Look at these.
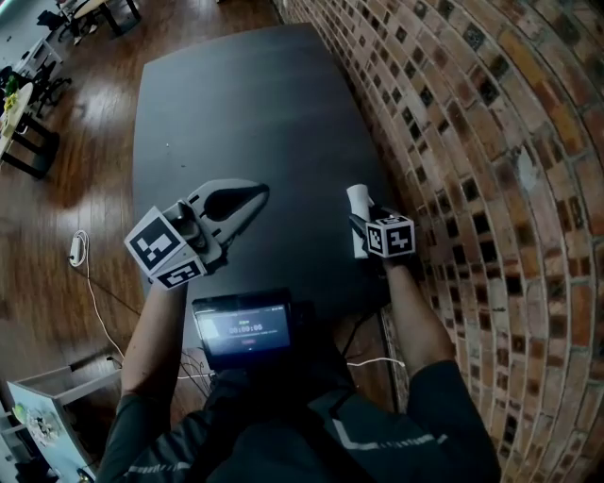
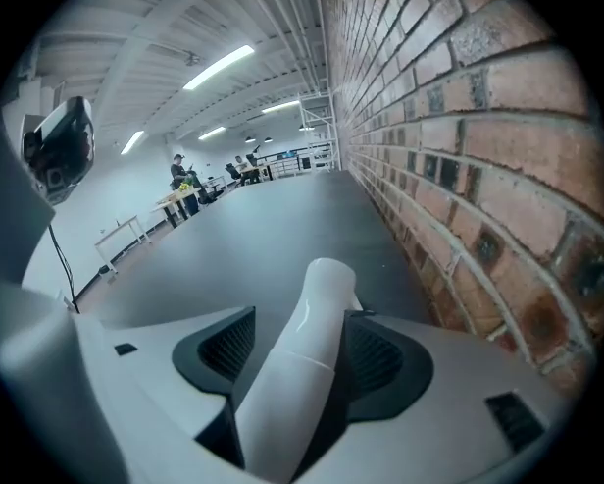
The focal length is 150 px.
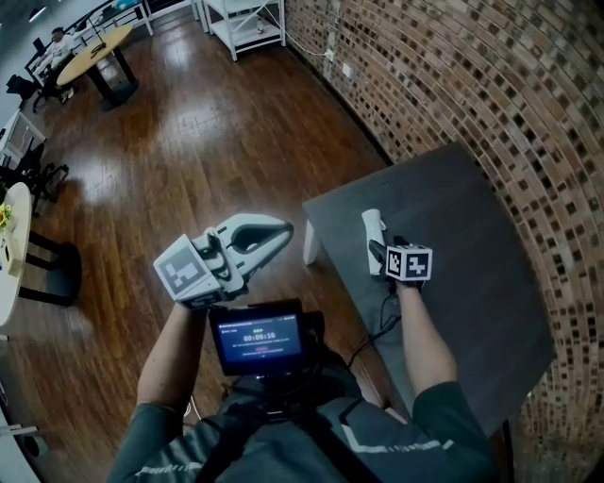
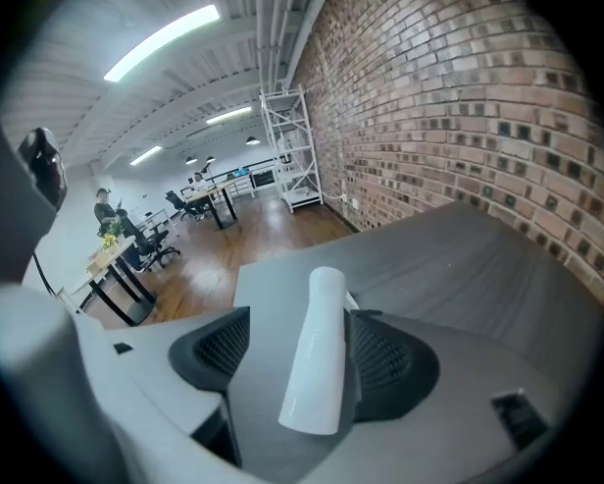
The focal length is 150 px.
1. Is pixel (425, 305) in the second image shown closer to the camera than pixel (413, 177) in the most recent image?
yep
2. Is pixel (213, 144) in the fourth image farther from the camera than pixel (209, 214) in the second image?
yep
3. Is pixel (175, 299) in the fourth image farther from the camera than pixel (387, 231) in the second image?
yep
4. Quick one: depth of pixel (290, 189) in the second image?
roughly 0.666 m
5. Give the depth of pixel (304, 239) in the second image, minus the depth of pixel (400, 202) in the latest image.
-0.575 m
